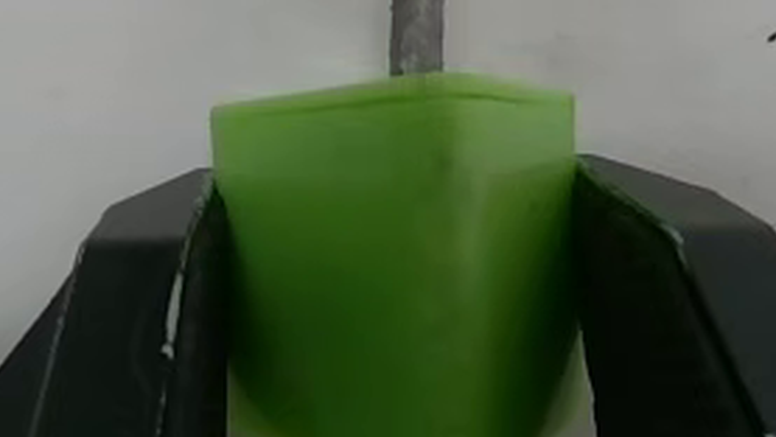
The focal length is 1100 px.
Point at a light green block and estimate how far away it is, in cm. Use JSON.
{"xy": [396, 281], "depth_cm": 8.2}
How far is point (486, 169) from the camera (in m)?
0.081
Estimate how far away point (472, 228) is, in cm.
8.0
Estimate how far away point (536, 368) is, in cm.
8.7
